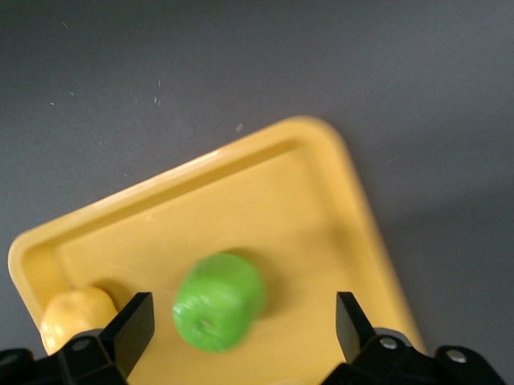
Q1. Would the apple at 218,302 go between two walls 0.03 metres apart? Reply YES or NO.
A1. NO

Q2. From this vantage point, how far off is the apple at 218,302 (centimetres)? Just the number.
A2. 22.9

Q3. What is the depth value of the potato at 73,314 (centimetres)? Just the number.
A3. 26.3

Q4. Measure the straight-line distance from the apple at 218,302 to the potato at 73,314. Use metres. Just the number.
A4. 0.135

